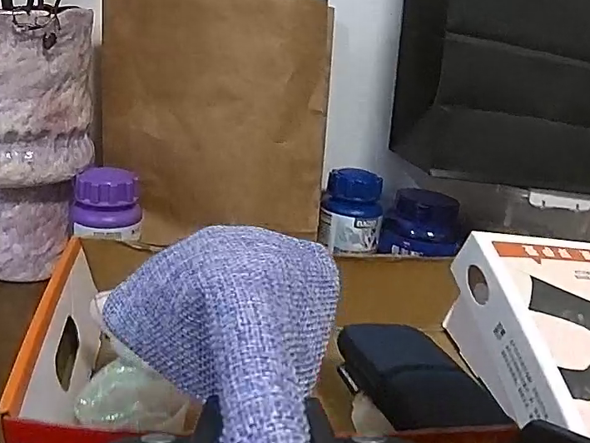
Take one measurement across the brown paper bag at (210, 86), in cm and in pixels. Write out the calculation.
Real size ~ 20.4 cm
Edges: (100, 83), (327, 90)
Size in the image = sqrt((327 - 100)**2 + (90 - 83)**2) = 227 px
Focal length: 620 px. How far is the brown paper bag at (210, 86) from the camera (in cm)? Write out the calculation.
Distance = focal length * real size / size in the image = 620 * 20.4 / 227 = 55.7 cm
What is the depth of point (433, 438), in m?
0.274
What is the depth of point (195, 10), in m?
0.495
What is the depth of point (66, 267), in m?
0.399
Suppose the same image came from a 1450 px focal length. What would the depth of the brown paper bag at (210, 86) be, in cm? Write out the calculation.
Distance = focal length * real size / size in the image = 1450 * 20.4 / 227 = 130.3 cm
